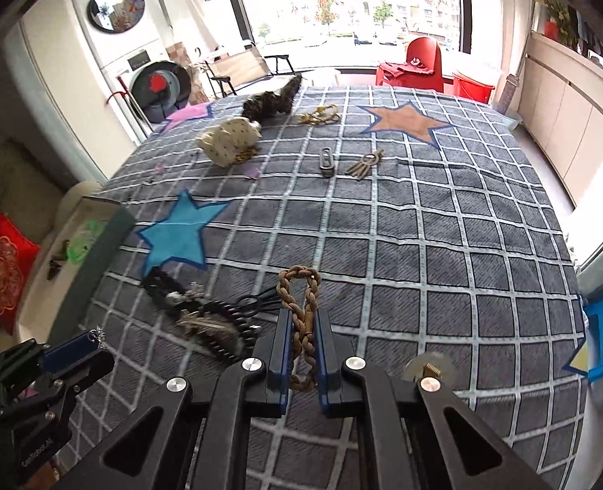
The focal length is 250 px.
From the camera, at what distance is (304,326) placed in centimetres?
11.9

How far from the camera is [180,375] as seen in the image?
15.7 centimetres

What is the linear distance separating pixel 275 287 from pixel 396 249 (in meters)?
0.103

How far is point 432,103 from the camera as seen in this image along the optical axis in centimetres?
34.0

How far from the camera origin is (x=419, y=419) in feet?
0.180

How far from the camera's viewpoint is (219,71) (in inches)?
50.87

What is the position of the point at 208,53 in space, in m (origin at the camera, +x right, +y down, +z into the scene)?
(-0.735, -1.538, 1.412)

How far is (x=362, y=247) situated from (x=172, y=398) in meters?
0.172

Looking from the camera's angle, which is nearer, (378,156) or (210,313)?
(210,313)

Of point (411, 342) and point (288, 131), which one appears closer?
point (411, 342)

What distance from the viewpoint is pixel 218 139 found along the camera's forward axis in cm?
27.6

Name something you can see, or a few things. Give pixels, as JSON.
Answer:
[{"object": "brown braided bracelet", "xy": [302, 298]}]

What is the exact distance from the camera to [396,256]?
186mm

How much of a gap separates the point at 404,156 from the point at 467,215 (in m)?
0.103

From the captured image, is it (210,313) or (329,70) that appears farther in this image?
(329,70)

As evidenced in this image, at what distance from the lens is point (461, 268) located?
0.169m

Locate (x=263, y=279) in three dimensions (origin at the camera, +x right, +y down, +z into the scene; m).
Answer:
(-0.030, 0.028, 0.196)

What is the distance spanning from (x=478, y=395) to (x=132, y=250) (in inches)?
14.57
